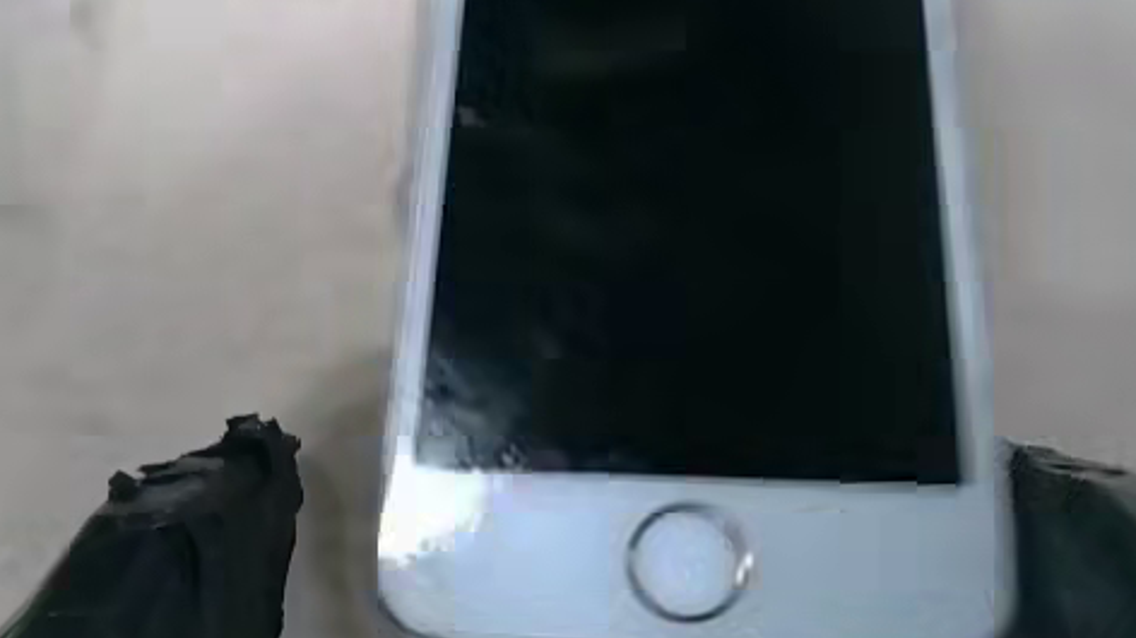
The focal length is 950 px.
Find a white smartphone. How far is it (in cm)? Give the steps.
Position in the image: (689, 420)
Opposite edges: (410, 246), (975, 246)
Apparent size = 975 − 410 = 565 px
True size ≈ 5.4 cm
Depth = focal length × true size / apparent size = 950 × 5.4 / 565 = 9.1 cm
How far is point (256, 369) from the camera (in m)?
0.112
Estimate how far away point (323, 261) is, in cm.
11.5
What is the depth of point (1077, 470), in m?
0.079
